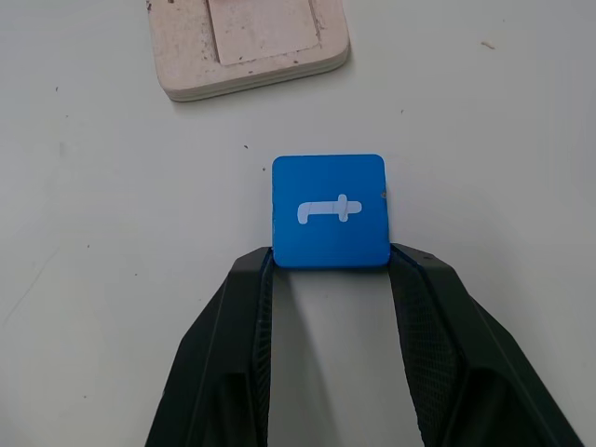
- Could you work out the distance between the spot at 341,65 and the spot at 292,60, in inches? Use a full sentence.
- The straight-line distance between the spot at 341,65 and the spot at 292,60 is 0.6 in.
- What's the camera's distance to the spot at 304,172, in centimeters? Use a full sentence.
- The distance from the camera to the spot at 304,172 is 9.4 cm.
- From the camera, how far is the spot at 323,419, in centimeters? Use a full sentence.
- The estimated depth of the spot at 323,419 from the camera is 9.8 cm.
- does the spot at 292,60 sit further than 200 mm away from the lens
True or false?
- false
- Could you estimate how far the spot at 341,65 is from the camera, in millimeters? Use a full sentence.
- Measured from the camera, the spot at 341,65 is 118 mm away.
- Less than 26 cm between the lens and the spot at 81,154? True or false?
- true
